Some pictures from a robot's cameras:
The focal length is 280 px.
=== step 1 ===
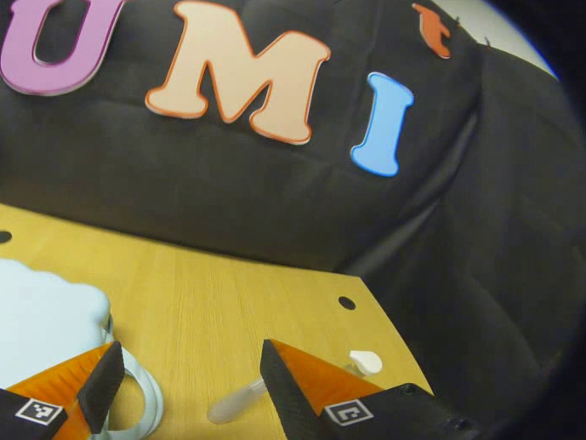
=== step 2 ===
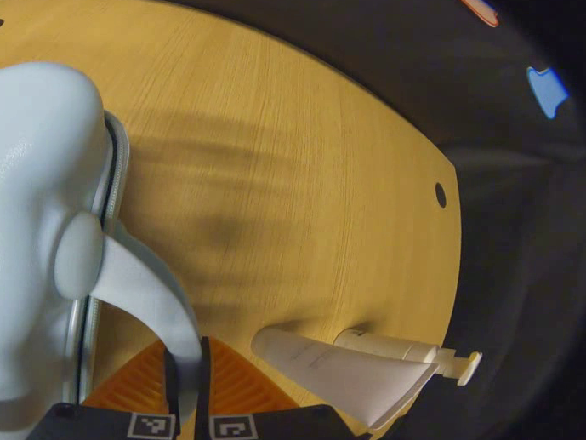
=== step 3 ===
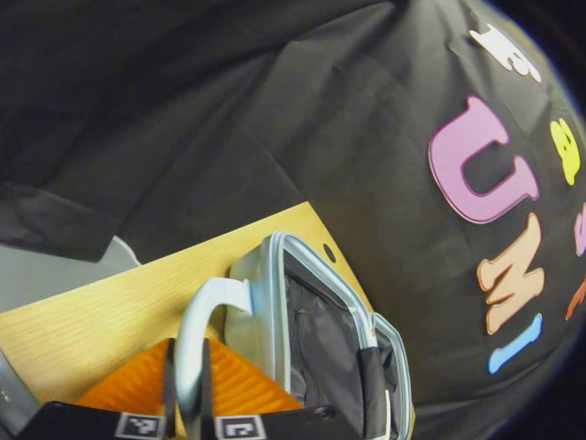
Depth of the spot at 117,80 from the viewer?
It's 383 mm away.

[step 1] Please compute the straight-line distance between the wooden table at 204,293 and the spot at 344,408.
Somewhere around 514 mm.

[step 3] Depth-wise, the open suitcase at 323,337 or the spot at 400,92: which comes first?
The open suitcase at 323,337 is in front.

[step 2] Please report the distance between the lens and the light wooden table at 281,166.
325 mm.

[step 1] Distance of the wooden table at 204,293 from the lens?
The camera is 532 mm from the wooden table at 204,293.

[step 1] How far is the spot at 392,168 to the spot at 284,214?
roughly 350 mm

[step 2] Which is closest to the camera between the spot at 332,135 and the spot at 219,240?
Closer: the spot at 219,240

